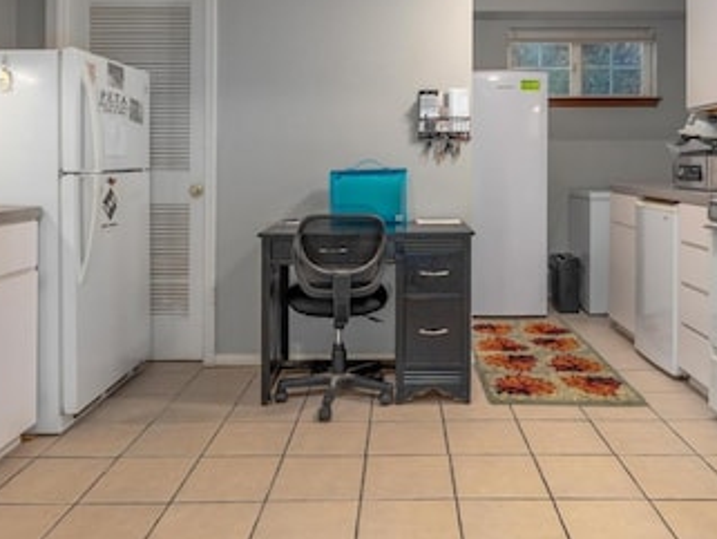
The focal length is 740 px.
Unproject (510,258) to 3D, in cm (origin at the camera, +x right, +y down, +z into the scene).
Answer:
(109, -8, 519)

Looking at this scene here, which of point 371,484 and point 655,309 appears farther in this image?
point 655,309

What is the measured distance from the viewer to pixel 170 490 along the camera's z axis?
98.3 inches

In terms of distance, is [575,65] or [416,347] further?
[575,65]

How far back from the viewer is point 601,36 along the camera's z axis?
5883 mm

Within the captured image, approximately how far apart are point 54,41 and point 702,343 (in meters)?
3.62

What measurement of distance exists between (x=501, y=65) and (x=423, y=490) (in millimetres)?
4338

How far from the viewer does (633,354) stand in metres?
4.19

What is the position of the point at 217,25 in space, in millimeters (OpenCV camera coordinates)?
(-751, -1311, 3933)

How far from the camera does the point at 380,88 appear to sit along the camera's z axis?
3.91 metres

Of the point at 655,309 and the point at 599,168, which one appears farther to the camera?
the point at 599,168

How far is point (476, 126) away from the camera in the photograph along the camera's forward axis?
514 cm

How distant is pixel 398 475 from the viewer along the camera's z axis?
2.58 meters

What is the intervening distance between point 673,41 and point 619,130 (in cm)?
84

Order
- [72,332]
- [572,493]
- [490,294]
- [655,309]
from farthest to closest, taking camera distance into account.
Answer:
[490,294]
[655,309]
[72,332]
[572,493]

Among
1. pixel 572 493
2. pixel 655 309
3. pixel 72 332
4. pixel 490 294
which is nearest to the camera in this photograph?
pixel 572 493

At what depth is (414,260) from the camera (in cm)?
337

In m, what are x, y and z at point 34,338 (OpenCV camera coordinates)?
(-1.25, 0.26, 2.93)

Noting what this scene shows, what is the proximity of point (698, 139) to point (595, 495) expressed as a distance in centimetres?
260

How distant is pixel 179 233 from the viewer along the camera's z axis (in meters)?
4.07

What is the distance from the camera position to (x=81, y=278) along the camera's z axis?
308 cm

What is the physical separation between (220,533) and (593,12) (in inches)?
198

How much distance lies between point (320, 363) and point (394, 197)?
975mm
